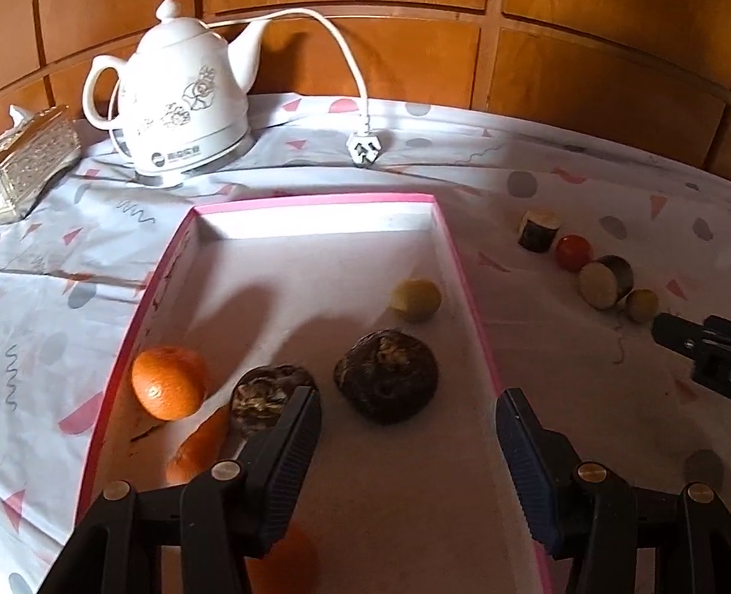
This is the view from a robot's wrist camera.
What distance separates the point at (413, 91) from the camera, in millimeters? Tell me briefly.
I'd estimate 449 millimetres.
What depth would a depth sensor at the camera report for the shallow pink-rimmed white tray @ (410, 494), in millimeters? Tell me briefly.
156 millimetres or so.
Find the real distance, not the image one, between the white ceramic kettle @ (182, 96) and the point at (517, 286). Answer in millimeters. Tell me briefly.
It's about 350 millimetres.
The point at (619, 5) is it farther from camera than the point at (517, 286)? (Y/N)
Y
